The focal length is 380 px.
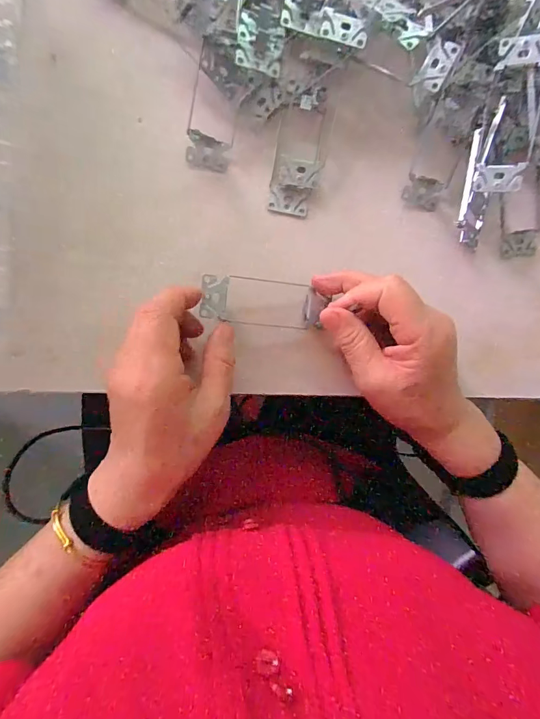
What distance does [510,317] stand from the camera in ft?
1.10

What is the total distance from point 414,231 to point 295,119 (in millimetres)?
132

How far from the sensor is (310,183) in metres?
0.31

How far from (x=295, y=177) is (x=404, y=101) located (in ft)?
0.36

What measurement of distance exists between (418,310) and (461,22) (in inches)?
9.20

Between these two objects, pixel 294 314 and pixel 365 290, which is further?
pixel 294 314

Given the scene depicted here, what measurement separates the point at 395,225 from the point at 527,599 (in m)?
0.31

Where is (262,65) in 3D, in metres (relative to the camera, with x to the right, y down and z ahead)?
(-0.005, -0.212, 0.273)

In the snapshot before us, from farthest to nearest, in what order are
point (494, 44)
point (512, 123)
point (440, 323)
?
1. point (512, 123)
2. point (494, 44)
3. point (440, 323)

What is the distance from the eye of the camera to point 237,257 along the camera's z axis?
1.058 feet

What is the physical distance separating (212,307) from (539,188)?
0.959 feet

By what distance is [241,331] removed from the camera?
0.32 meters

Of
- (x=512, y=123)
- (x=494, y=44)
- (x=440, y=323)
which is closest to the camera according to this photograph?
(x=440, y=323)

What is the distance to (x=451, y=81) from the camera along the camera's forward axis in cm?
29.8

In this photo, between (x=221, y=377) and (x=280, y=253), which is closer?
(x=221, y=377)

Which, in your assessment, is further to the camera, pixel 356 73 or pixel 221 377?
pixel 356 73

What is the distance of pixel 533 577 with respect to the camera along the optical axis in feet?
0.94

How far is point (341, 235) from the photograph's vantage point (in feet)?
1.05

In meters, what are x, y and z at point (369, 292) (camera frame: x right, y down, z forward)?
(0.069, -0.047, 0.264)

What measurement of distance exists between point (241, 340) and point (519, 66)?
11.47 inches

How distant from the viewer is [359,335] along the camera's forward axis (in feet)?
0.89

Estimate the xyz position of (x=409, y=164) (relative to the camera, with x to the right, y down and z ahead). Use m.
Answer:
(0.114, -0.160, 0.310)
